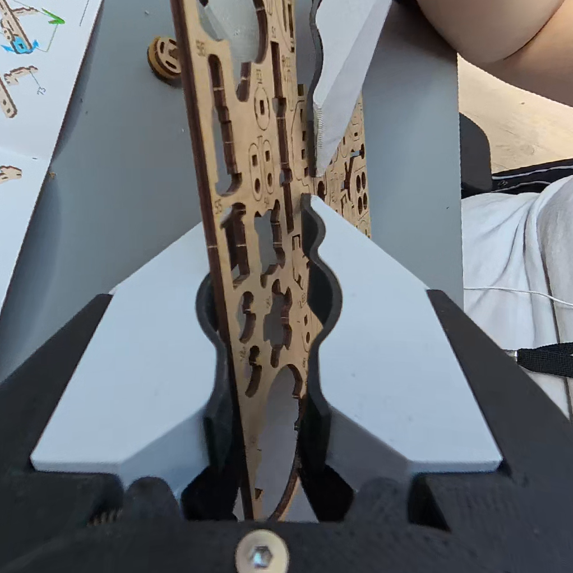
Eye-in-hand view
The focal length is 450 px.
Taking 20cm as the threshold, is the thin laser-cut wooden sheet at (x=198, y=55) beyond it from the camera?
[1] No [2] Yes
[1]
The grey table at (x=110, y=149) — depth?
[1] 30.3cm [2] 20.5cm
[2]
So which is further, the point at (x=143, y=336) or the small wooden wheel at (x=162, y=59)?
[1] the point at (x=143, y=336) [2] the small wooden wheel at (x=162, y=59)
[2]
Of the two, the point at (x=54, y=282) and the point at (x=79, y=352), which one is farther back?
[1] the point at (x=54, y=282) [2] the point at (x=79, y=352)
[1]
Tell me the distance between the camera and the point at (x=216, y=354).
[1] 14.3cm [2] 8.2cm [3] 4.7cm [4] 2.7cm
[2]
